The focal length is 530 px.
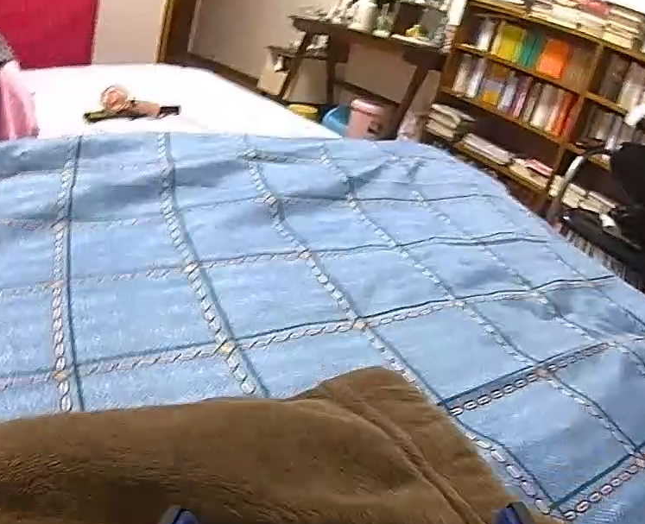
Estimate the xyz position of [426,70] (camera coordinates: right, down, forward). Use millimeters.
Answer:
(532, -1047, 2689)

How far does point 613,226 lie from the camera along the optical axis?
1480 millimetres

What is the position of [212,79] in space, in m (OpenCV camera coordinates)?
(-0.526, -0.900, 2.443)

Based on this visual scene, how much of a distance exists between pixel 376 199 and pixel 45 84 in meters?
1.898

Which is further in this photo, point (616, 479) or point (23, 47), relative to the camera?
point (23, 47)

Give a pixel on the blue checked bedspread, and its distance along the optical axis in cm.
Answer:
[147,288], 46.4 cm

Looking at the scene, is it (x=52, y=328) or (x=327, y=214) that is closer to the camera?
(x=52, y=328)

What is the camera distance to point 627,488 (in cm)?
32.9

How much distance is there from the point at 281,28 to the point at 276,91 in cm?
85.9

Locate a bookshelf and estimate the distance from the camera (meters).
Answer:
(604, 81), 2.026 meters

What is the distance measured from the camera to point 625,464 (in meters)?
0.352

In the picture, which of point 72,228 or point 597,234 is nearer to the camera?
point 72,228

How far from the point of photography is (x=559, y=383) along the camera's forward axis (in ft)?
1.453

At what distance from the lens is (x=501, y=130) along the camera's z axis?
255.0 centimetres

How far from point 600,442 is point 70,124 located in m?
1.595

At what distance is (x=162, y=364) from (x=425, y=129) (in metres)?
2.632

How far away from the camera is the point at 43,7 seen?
2.738 meters

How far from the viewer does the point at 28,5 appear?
8.748ft

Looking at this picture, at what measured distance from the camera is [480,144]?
2.568m
